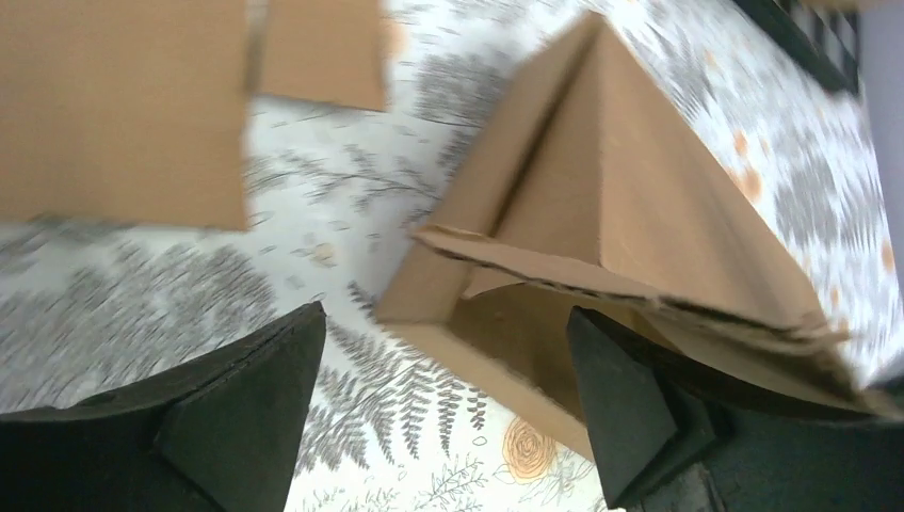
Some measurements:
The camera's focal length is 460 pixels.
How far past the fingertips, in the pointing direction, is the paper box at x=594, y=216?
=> Roughly 31 mm ahead of the tips.
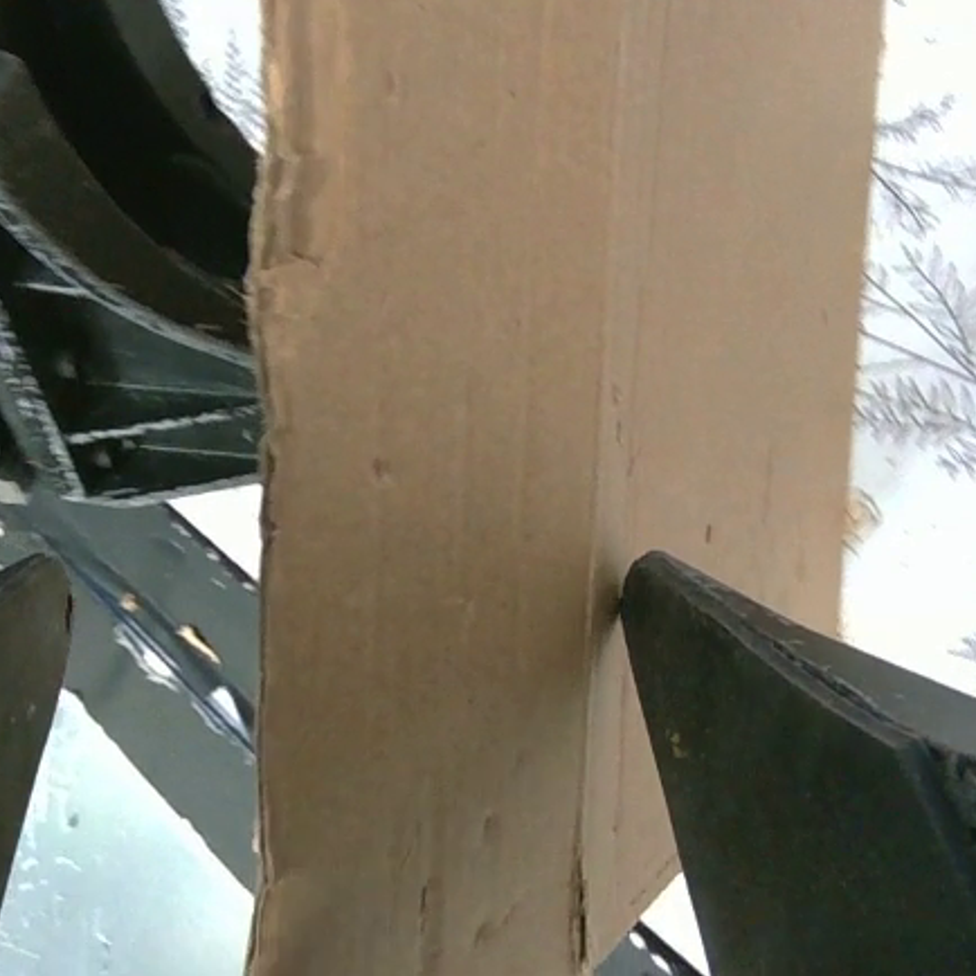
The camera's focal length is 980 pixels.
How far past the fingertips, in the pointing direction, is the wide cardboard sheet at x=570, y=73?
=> Roughly 34 mm ahead of the tips.
